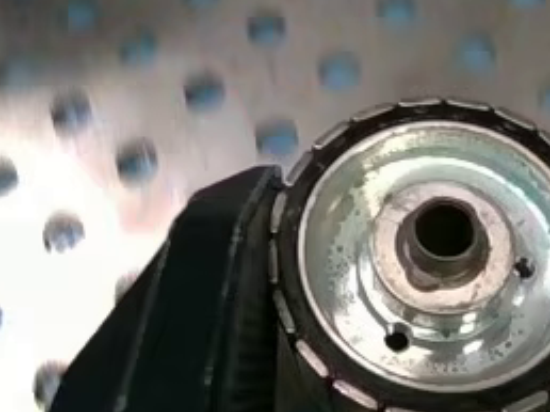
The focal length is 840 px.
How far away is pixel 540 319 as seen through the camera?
0.087 metres

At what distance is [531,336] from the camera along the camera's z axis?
8.7 cm

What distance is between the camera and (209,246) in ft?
0.276

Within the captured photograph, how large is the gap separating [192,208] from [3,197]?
0.051m

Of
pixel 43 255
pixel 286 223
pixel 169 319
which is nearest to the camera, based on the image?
pixel 169 319

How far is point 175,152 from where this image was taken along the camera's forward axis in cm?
13.1

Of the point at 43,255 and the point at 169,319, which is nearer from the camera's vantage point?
the point at 169,319

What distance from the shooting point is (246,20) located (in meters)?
0.142

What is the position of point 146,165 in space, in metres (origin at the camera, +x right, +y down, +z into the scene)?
(-0.020, -0.007, 0.131)

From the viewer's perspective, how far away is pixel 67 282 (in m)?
0.124

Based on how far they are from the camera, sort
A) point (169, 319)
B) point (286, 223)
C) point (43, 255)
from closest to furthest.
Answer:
point (169, 319), point (286, 223), point (43, 255)

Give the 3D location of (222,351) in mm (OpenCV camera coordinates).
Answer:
(-4, 12, 70)

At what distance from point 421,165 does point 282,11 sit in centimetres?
5.6

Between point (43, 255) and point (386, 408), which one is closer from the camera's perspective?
point (386, 408)

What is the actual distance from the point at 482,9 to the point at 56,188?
0.075 meters

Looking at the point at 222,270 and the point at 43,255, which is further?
the point at 43,255

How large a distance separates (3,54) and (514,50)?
0.087m

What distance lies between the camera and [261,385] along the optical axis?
0.280 feet

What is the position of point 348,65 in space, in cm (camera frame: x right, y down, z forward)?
(1.2, -2.3, 13.4)

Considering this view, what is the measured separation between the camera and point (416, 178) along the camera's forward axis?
0.095 meters

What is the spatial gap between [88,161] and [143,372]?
0.069 metres

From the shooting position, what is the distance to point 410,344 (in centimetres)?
8.9
